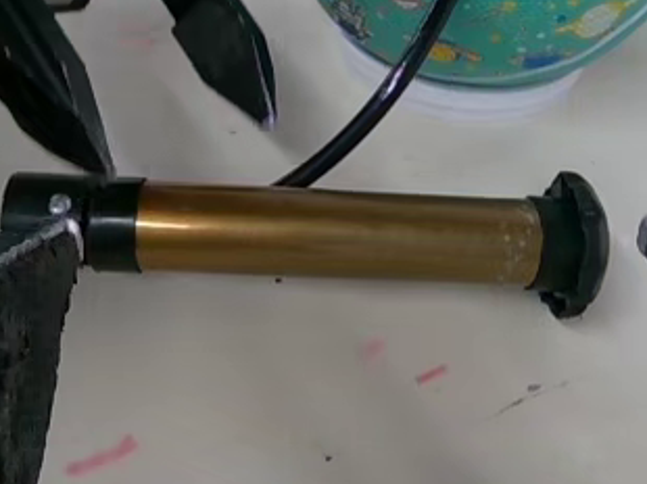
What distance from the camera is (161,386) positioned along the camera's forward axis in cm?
24.2

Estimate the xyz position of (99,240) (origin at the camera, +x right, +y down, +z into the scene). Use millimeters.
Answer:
(-67, 0, 243)

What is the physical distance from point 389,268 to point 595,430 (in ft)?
0.24

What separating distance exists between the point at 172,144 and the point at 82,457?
134mm

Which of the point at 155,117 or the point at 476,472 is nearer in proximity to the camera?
the point at 476,472

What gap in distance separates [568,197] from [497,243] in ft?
0.09

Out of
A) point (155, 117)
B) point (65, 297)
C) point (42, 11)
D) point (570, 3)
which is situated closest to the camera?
point (65, 297)

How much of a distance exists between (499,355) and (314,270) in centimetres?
6.2

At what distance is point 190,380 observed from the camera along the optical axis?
244mm

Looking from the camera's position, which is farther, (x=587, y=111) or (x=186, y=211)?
(x=587, y=111)

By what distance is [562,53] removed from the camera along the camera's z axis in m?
0.29

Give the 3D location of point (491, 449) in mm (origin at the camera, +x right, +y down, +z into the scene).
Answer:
(46, 57, 229)

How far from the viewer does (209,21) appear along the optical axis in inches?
10.78

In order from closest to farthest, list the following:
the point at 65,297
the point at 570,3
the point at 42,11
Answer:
the point at 65,297, the point at 42,11, the point at 570,3

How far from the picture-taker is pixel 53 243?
9.3 cm

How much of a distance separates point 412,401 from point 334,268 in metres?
0.04

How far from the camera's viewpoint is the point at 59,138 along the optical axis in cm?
22.6

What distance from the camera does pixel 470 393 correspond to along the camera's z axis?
242mm

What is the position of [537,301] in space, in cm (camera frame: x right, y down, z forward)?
(6.9, 1.9, 26.7)

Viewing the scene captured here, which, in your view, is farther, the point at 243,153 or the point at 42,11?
the point at 243,153

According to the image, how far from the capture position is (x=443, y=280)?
10.03 inches

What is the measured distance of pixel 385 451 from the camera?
229 millimetres

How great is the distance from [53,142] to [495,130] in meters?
0.18
